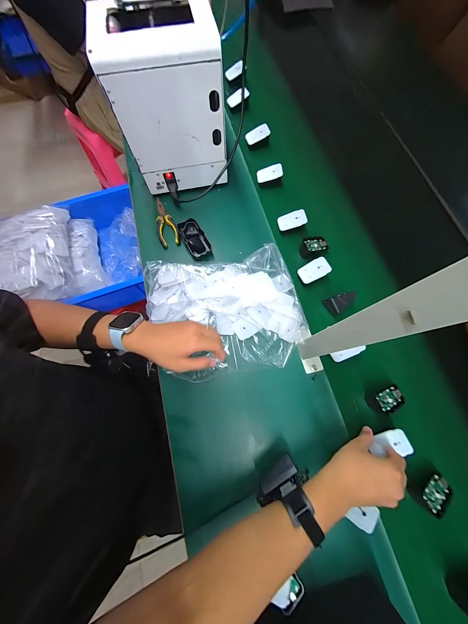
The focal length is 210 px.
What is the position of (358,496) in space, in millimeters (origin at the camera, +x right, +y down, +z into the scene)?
(188, 278, 317)

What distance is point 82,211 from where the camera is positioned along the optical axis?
2.587 feet

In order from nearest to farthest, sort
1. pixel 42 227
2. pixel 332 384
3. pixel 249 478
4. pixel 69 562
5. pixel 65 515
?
pixel 69 562 → pixel 65 515 → pixel 249 478 → pixel 332 384 → pixel 42 227

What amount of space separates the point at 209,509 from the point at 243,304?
38.0cm

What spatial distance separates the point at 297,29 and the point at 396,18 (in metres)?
0.575

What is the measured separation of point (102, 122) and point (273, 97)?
2.590 feet

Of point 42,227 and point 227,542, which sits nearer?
point 227,542

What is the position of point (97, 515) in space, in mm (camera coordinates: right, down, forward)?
(-193, 288, 297)

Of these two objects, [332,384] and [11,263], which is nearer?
[332,384]

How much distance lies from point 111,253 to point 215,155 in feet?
1.790

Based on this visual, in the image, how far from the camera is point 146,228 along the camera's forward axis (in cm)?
55.3

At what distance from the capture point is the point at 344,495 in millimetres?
318

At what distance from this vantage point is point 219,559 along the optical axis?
0.870 feet

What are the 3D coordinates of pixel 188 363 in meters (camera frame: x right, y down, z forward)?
(-0.077, 0.086, 0.354)

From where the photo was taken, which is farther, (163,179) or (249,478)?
(163,179)

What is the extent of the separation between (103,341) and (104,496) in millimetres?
235

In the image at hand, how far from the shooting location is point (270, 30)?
0.967 metres

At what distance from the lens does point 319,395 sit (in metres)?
0.436

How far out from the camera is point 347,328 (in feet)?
0.885

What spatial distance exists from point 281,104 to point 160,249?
98.9 cm

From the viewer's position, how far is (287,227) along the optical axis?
0.543 m

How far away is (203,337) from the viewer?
0.348 metres

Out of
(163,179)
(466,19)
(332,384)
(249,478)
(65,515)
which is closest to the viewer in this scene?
(65,515)
